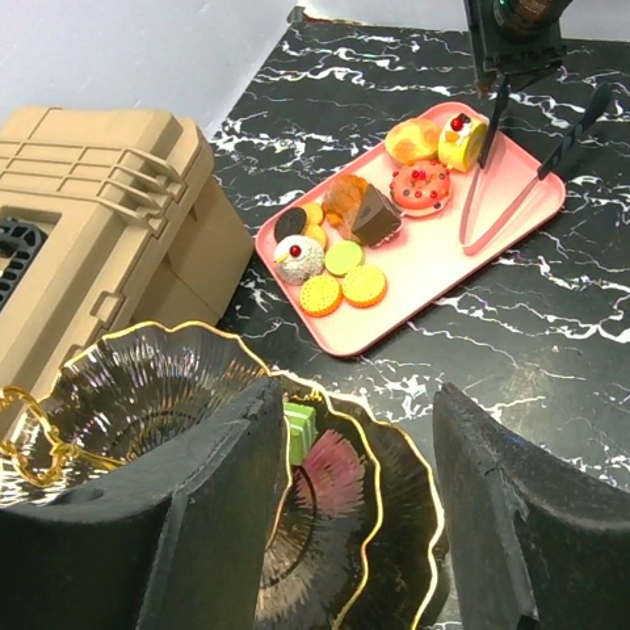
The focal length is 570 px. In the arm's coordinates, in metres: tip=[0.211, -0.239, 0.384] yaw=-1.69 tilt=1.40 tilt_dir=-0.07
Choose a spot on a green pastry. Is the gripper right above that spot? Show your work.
Green pastry: pixel (299, 427)
Where the gripper would land: (475, 559)
Offset right in the picture: about -0.098 m
Offset up in the picture: about 0.069 m
Picture right, in the arm's axes = (cos(yaw), sin(yaw)) = (cos(-1.69), sin(-1.69)) = (-0.119, -0.993)
Picture up, in the arm's axes = (-sin(yaw), cos(yaw)) = (0.993, -0.119)
Move = offset right * picture right + offset up * picture up = -0.098 * (-0.119, -0.993) + 0.069 * (0.993, -0.119) = (0.080, 0.089) m
Goal = tip + move = (0.211, -0.239) + (0.080, 0.089) = (0.291, -0.150) m
Distance to move = sqrt(0.080^2 + 0.089^2) = 0.120 m
Lined up (within 0.02 m)? 0.120 >= 0.02, so no
